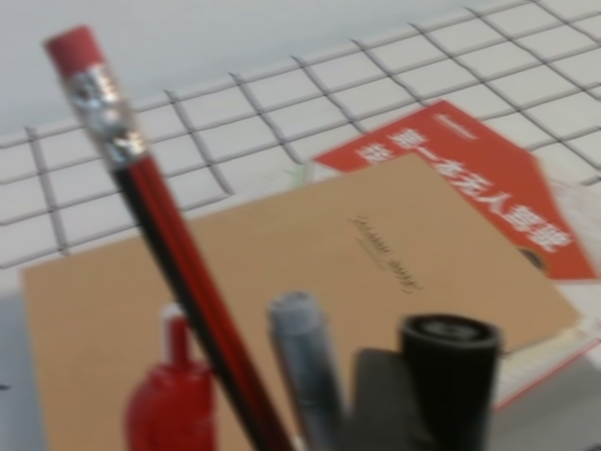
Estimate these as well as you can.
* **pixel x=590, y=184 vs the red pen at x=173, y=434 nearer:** the red pen at x=173, y=434
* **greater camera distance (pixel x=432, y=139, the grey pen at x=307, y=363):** pixel x=432, y=139
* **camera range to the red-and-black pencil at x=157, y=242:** 11.5 centimeters
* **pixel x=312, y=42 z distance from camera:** 53.6 centimeters
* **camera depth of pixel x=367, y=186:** 37.3 centimeters
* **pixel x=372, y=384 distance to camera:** 9.8 centimeters
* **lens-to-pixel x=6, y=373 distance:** 34.3 centimeters
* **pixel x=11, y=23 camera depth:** 45.1 centimeters
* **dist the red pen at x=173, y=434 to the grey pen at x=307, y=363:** 2.6 centimeters
